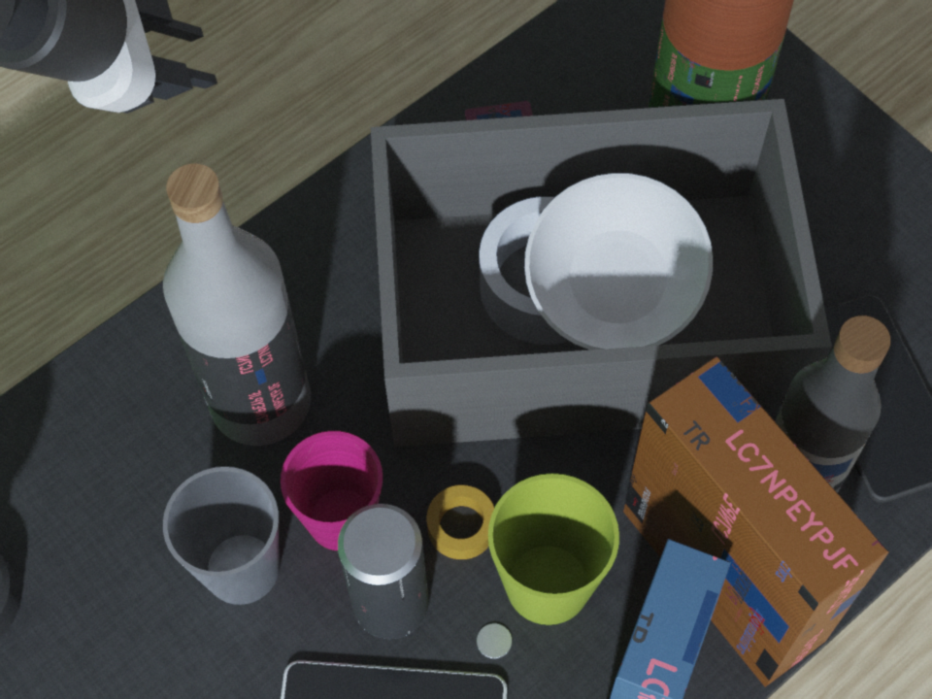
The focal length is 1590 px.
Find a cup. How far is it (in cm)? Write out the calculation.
Pixel: (552, 546)
Edge pixels: (529, 478), (582, 607)
Apparent size = sqrt((582 - 529)^2 + (607 - 478)^2) = 139 px
Physical size: about 9.3 cm
Depth = focal length * physical size / apparent size = 1590 * 9.3 / 139 = 106.4 cm
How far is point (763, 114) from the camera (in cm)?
115.0
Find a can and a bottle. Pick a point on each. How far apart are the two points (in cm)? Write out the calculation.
Can: at (384, 570), depth: about 98.7 cm
Bottle: at (837, 400), depth: about 98.9 cm
Difference across the image: about 30.0 cm
Depth difference = 98.9 - 98.7 = 0.2 cm
Distance = sqrt(difference across the image^2 + depth difference^2) = sqrt(30.0^2 + 0.2^2) = 30.0 cm
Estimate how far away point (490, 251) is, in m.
1.179
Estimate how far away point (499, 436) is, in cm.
116.4
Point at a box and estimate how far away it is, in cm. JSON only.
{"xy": [749, 517], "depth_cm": 93.5}
